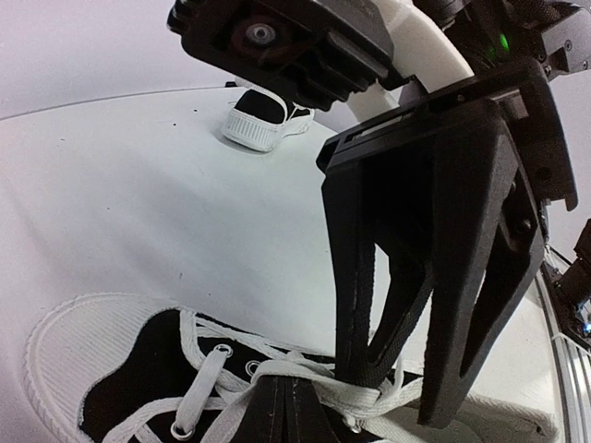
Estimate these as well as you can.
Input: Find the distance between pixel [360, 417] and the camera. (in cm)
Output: 9.6
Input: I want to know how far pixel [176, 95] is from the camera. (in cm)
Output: 49.5
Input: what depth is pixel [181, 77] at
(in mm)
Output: 566
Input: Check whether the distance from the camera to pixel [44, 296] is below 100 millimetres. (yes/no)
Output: no
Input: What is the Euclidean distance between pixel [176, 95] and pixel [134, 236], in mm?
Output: 366
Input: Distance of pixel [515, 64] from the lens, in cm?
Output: 7.4
